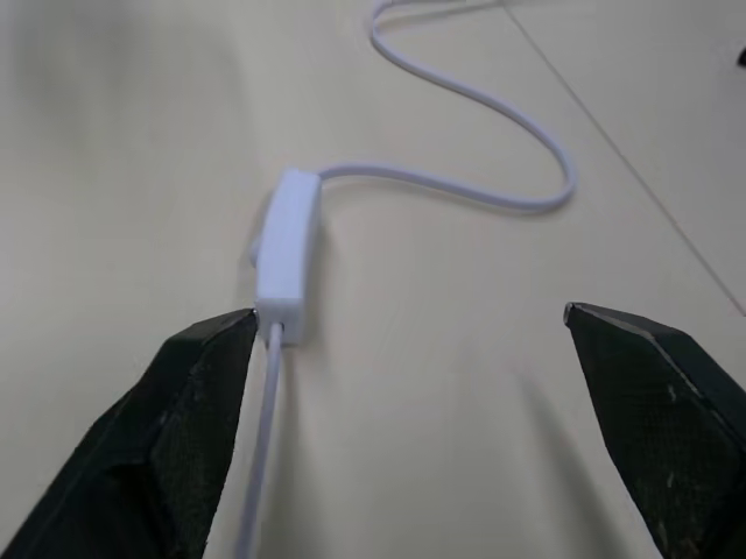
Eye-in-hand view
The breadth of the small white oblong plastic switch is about 17 millimeters.
